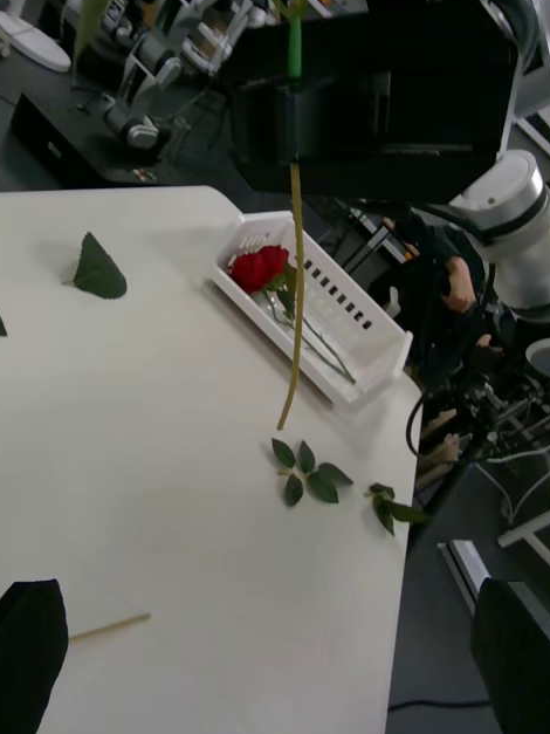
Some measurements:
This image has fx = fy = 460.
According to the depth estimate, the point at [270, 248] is 842 mm from the camera.
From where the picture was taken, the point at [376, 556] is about 598 mm away.
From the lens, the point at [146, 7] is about 2009 mm away.
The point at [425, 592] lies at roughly 1885 mm from the camera.
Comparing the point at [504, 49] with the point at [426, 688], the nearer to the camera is the point at [504, 49].
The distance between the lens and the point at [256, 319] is 754 mm.
